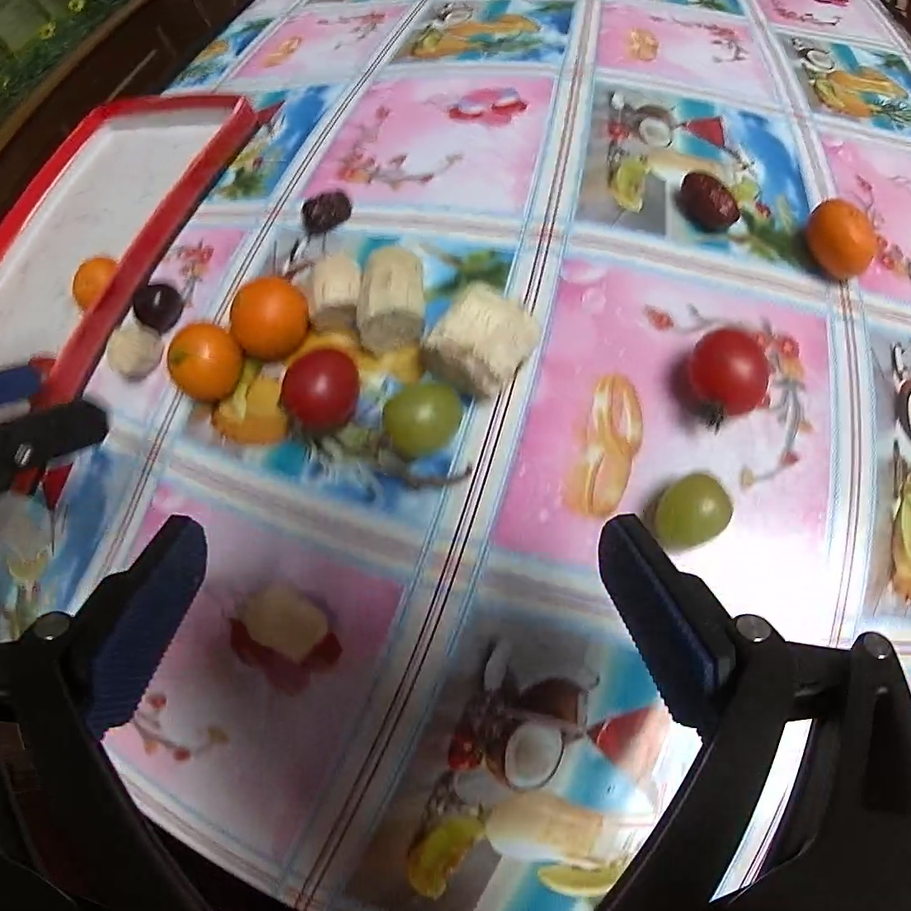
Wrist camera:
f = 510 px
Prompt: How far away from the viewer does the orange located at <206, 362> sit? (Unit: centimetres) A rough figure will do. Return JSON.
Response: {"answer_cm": 20}

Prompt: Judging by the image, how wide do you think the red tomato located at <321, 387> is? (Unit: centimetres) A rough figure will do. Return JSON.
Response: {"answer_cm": 3}

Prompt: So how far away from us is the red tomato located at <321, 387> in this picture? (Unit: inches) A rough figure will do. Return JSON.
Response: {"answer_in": 7}

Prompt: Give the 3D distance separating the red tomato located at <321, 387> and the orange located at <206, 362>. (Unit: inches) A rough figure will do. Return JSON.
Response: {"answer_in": 2}

